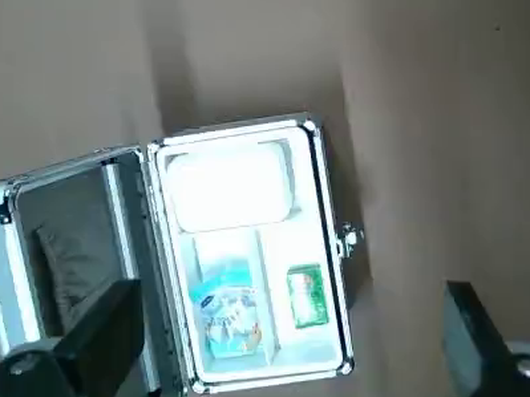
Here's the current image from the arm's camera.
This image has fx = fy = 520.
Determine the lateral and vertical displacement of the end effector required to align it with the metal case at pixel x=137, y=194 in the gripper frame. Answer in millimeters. Left by 171 mm / down by 57 mm.
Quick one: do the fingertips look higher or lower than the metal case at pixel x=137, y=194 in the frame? Lower.
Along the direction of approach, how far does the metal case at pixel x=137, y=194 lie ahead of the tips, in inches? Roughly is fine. 12 in.
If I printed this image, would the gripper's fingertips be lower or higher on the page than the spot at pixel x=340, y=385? Higher.
